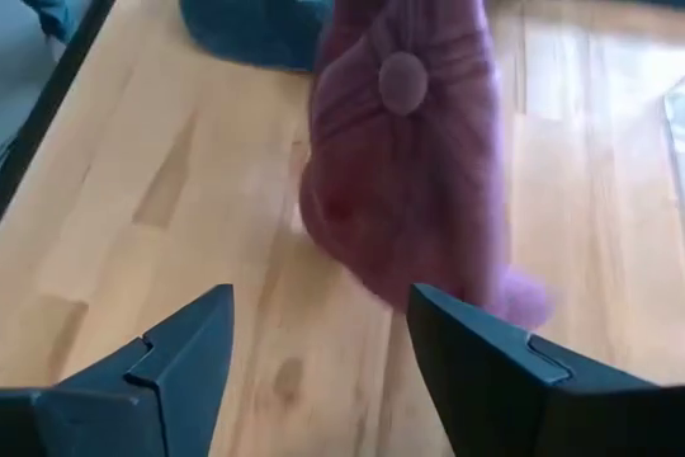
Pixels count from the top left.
Q: How far must the arm move sideways so the gripper is aligned with the pink cloth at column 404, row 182?
A: 1.1 inches right, roughly.
Q: In the end effector frame, what up/down move lines me up with the pink cloth?
A: 0.9 inches up in the wrist view.
Q: Say the depth of the pink cloth.
A: Close to 5.3 inches.
